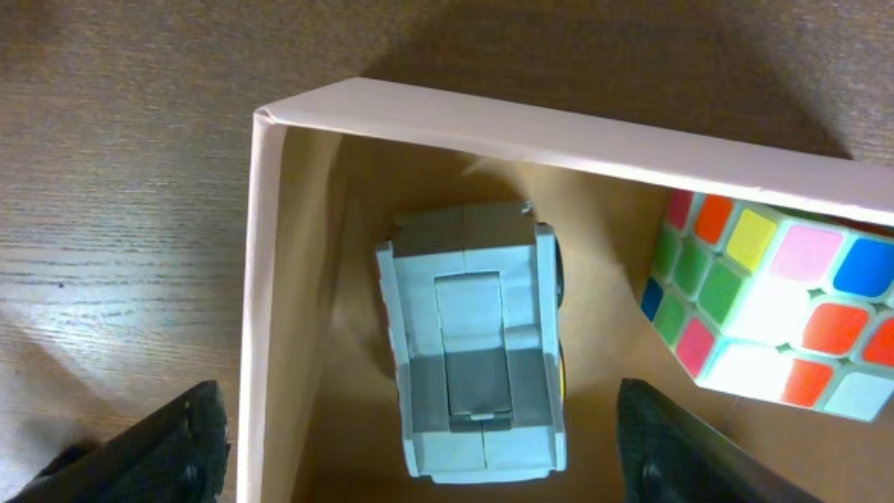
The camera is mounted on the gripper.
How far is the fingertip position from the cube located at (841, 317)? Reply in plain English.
13.0cm, roughly.

